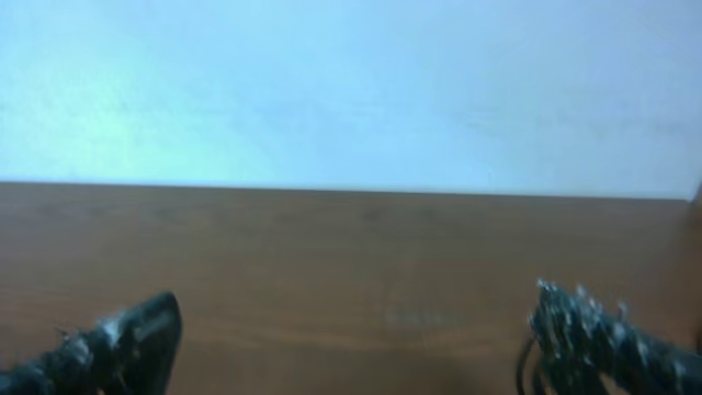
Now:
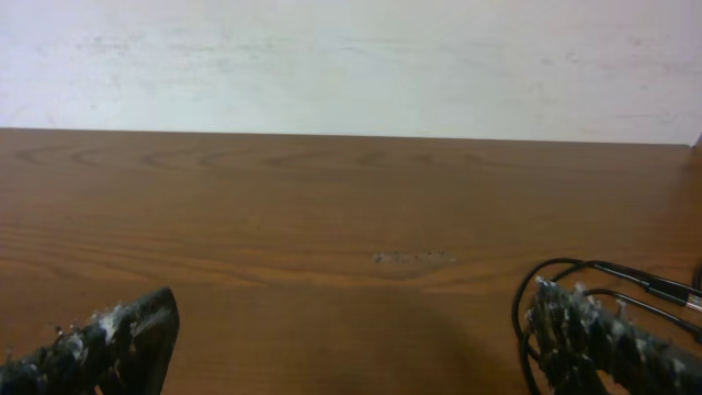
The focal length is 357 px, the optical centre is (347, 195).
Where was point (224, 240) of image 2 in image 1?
[233, 298]
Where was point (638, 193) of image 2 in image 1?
[640, 250]
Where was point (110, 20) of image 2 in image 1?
[136, 86]
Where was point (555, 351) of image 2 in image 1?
on the gripper
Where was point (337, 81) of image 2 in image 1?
[344, 141]
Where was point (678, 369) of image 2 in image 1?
on the gripper
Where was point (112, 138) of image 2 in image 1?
[129, 192]
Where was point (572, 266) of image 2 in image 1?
hidden
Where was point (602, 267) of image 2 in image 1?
hidden
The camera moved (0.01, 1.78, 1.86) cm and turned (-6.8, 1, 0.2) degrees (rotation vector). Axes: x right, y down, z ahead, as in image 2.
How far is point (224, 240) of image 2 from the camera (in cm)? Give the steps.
Same point in image 1: (233, 298)
Lens distortion: small
Corrected for the turn = (233, 298) rotated by (6.8, -1, -0.2) degrees = (230, 254)
Shift in y = 254 − 240 = 14 px
Pixels from centre = 254 − 195 = 59 px
Depth = (focal length × move down − pixels from centre × move ahead) / shift = (357 × 1.78 − 59 × 1.86) / 14 = (635.46 − 109.74) / 14 = 525.72 / 14 = 37.6 cm
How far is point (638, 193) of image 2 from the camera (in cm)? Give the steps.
Same point in image 1: (640, 250)
Lens distortion: small
Corrected for the turn = (640, 250) rotated by (6.8, -1, -0.2) degrees = (627, 206)
Shift in y = 206 − 193 = 13 px
Pixels from centre = 206 − 195 = 11 px
Depth = (focal length × move down − pixels from centre × move ahead) / shift = (357 × 1.78 − 11 × 1.86) / 13 = (635.46 − 20.46) / 13 = 615 / 13 = 47.3 cm
